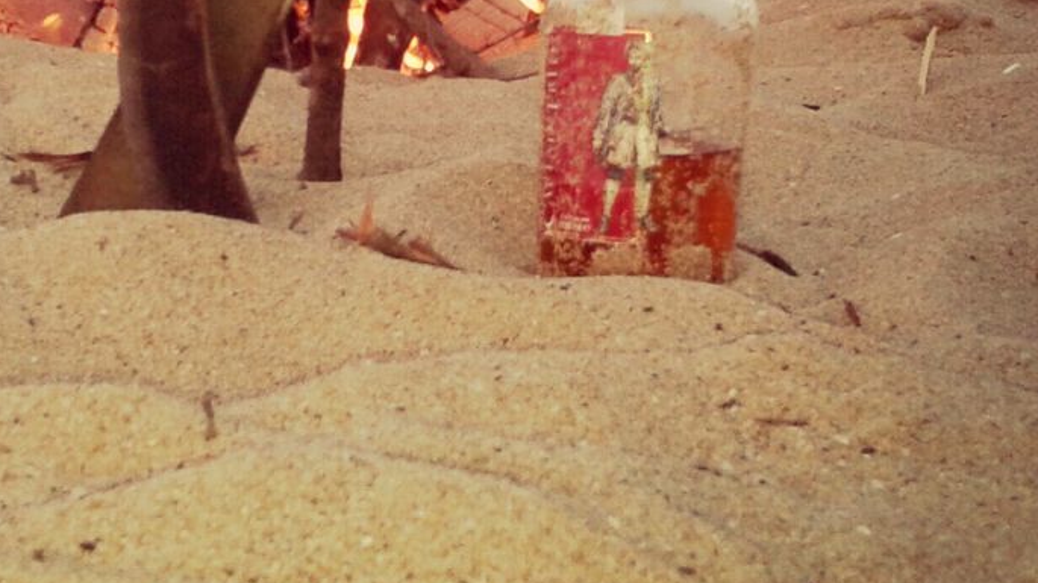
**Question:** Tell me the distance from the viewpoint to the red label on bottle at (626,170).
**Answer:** Approximately 72.5 centimetres

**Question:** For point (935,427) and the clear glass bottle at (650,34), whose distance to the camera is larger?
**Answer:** The clear glass bottle at (650,34)

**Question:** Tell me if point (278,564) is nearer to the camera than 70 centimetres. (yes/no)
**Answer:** Yes

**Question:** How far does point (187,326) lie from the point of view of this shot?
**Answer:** Approximately 66.6 centimetres

